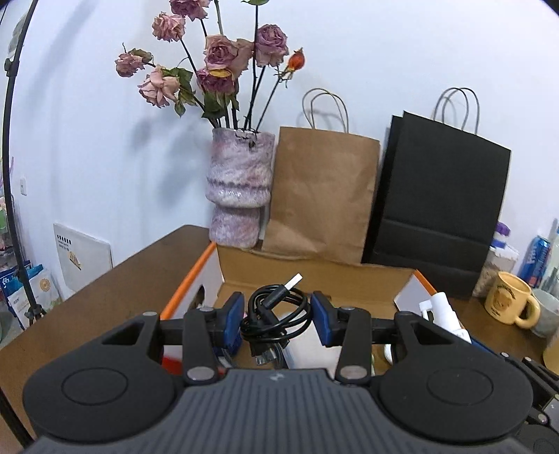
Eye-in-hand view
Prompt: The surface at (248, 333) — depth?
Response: 14 centimetres

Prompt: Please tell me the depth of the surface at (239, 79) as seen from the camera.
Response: 53 centimetres

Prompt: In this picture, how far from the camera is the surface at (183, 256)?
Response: 49 centimetres

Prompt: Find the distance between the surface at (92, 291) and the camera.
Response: 32 centimetres

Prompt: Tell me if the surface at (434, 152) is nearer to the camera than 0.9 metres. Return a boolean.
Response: True

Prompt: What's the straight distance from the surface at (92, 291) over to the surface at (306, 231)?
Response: 42 centimetres

